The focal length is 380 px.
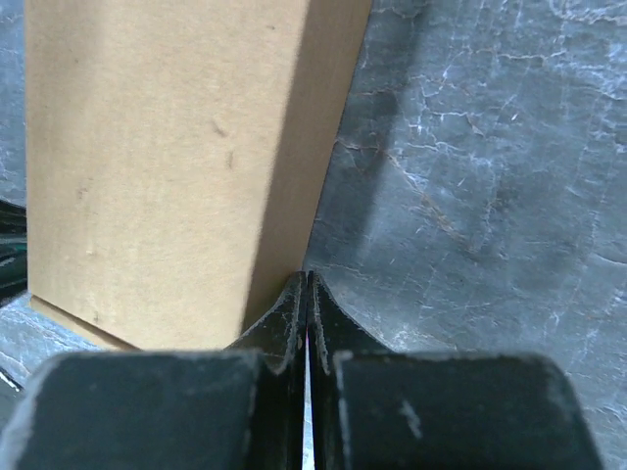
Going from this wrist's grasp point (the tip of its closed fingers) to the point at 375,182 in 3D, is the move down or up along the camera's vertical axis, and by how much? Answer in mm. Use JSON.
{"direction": "up", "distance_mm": 38}

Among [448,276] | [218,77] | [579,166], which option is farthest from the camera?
[448,276]

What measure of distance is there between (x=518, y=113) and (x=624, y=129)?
29 mm

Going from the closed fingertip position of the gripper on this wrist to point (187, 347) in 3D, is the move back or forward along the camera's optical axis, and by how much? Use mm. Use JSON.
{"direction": "back", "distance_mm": 26}

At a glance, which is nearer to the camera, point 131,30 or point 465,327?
point 131,30

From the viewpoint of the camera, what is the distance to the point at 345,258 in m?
0.154

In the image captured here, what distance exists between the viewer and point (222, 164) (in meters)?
0.104

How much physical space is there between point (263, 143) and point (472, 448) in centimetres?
8.4

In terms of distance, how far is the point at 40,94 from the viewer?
0.392 ft

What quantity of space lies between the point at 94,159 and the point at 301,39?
0.244 ft

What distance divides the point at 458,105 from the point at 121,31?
10.4cm

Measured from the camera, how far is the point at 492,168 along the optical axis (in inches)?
5.02

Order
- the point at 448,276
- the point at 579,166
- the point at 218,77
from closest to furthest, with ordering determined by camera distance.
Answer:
the point at 218,77 → the point at 579,166 → the point at 448,276

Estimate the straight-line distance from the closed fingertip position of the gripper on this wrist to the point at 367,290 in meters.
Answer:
0.026

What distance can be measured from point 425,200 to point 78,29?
121 mm

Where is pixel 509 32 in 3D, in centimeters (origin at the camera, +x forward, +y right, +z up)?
(11.6, 6.1, 6.2)

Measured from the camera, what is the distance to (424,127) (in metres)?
0.132

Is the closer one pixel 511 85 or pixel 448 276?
pixel 511 85

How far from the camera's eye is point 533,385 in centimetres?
3.2

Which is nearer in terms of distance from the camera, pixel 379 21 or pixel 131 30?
pixel 131 30

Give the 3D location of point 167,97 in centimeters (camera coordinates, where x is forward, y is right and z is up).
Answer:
(10.5, -4.0, 3.8)

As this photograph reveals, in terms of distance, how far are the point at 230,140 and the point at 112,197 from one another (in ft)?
0.153

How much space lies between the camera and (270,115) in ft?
0.316

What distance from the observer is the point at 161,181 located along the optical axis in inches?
4.40

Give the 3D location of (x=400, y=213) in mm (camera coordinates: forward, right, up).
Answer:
(142, 33, 8)

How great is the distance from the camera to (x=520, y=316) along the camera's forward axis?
13.6 centimetres

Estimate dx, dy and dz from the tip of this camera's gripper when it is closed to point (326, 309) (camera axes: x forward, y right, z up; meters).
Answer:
(-0.044, 0.006, -0.002)
